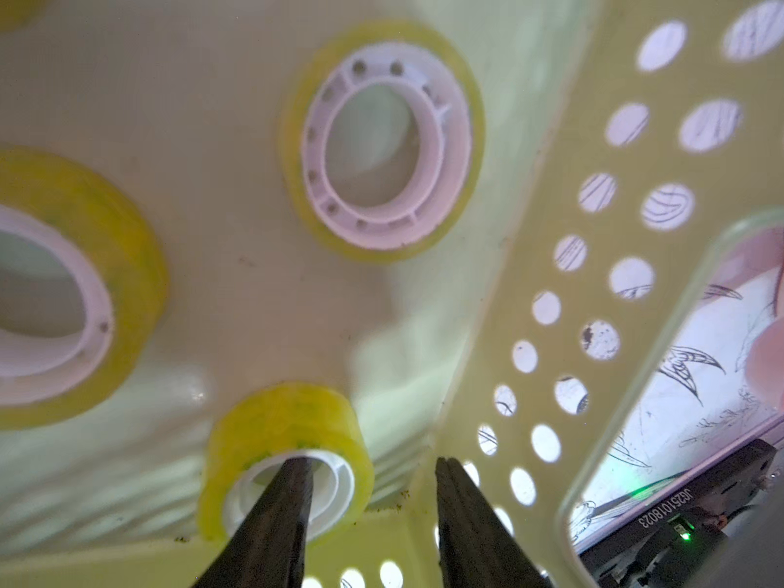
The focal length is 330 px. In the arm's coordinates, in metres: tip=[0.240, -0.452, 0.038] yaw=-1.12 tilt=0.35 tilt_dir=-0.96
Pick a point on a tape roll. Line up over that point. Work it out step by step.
Tape roll: at (297, 419)
Spot straight below the gripper: (374, 464)
Gap right in the picture ~ -0.020 m
Gap up in the picture ~ 0.020 m
Picture right, in the arm's axes = (cos(yaw), sin(yaw)) = (cos(-1.12), sin(-1.12)) = (0.436, -0.900)
Picture up, in the arm's axes = (-sin(yaw), cos(yaw)) = (0.900, 0.436)
Move = gap right * picture right + gap up * picture up = -0.020 * (0.436, -0.900) + 0.020 * (0.900, 0.436) = (0.009, 0.027) m
Target = tip + move = (0.240, -0.452) + (0.009, 0.027) = (0.249, -0.425) m
Length of the move = sqrt(0.009**2 + 0.027**2) = 0.028 m
Lined up to begin with (within 0.02 m)? 0.028 >= 0.02, so no
